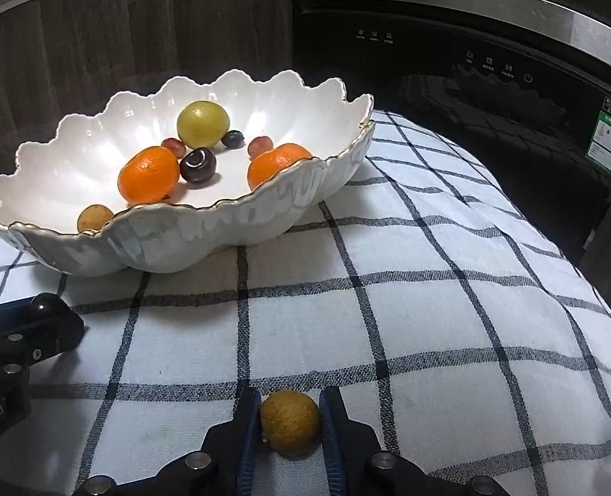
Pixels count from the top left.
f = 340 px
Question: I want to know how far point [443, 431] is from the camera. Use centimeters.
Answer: 10.9 cm

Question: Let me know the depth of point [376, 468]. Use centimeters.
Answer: 6.8 cm

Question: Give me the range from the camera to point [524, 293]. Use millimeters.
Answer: 164 mm

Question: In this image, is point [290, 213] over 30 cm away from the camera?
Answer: nope

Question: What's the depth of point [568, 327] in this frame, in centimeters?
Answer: 14.1 cm

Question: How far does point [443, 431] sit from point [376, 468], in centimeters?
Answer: 5.9 cm

